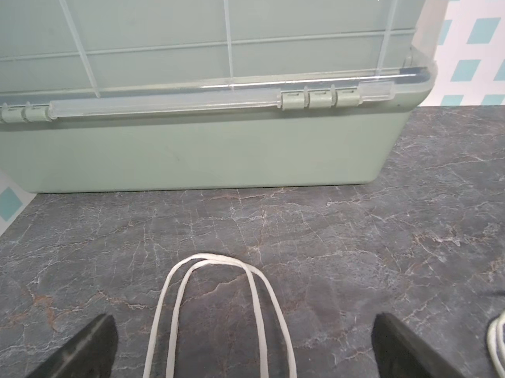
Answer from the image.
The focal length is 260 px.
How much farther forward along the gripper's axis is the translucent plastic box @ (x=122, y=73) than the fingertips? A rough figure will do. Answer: Around 0.15 m.
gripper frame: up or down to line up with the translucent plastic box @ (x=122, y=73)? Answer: Up.
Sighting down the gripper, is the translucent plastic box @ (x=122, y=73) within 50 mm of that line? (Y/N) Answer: N.
